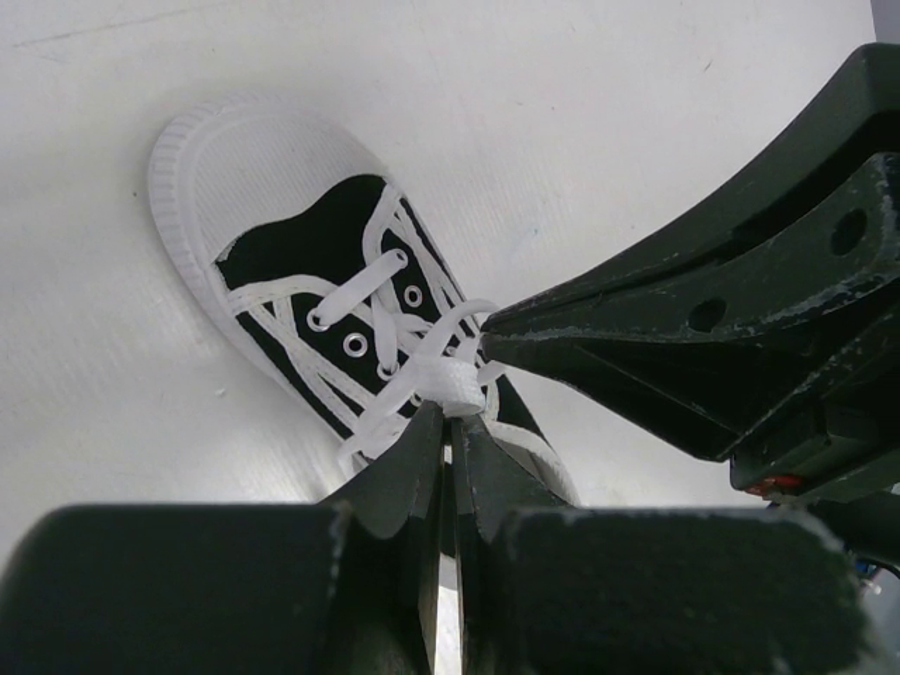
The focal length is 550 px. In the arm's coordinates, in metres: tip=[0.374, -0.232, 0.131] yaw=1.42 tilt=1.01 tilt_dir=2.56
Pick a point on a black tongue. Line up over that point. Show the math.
Black tongue: pixel (317, 242)
Spot straight below the gripper: (361, 394)
Offset right in the picture ≈ -0.010 m
Offset up in the picture ≈ 0.055 m
Picture right, in the arm's axes = (cos(yaw), sin(yaw)) = (cos(1.42), sin(1.42)) = (0.150, 0.989)
Picture up, in the arm's axes = (-sin(yaw), cos(yaw)) = (-0.989, 0.150)
Move = offset right × picture right + offset up × picture up = -0.010 × (0.150, 0.989) + 0.055 × (-0.989, 0.150) = (-0.056, -0.002) m
Goal = tip + move = (0.374, -0.232) + (-0.056, -0.002) = (0.318, -0.234) m
Distance to move = √((-0.056)² + (-0.002)²) = 0.056 m
Lined up to begin with (within 0.02 m)? 0.056 ≥ 0.02, so no
